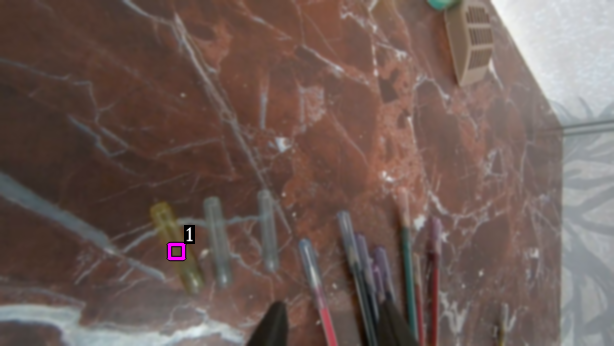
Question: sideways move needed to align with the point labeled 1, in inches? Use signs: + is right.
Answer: -3.2

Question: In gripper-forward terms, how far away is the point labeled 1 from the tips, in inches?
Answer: 1.7

